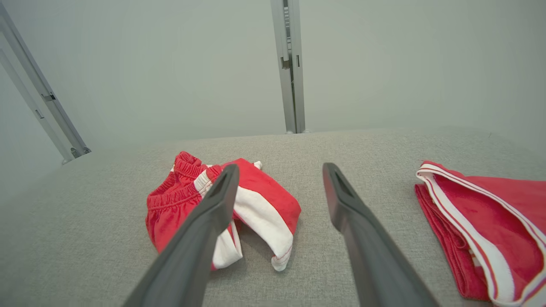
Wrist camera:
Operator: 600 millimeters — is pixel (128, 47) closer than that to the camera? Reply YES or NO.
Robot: NO
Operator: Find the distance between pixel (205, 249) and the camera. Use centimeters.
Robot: 6.9 centimeters
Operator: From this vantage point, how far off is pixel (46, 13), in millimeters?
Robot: 698 millimeters
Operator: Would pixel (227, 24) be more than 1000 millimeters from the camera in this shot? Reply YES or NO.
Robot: NO
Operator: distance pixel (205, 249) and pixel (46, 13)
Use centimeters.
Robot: 114.3 centimeters
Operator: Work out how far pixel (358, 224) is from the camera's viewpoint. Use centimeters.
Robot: 7.4 centimeters
